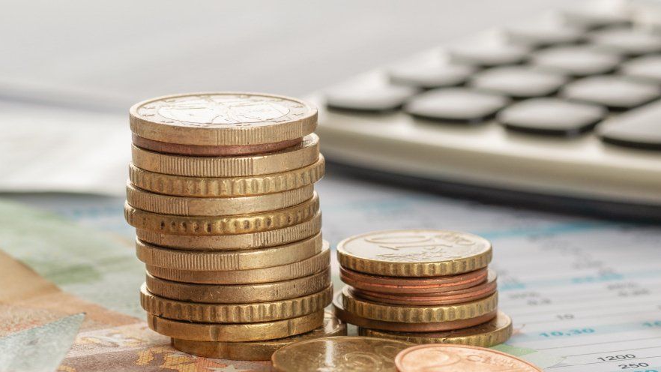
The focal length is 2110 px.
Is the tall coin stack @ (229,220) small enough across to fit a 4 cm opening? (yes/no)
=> yes
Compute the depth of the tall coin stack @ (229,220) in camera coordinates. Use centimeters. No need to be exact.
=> Roughly 26 cm.
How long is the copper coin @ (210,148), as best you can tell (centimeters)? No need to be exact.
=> Around 2 cm long.
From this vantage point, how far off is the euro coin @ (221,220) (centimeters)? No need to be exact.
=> Roughly 26 cm.
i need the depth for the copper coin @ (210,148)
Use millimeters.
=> Looks like 258 mm.
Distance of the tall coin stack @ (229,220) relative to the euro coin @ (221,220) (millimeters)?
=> 1 mm or so.
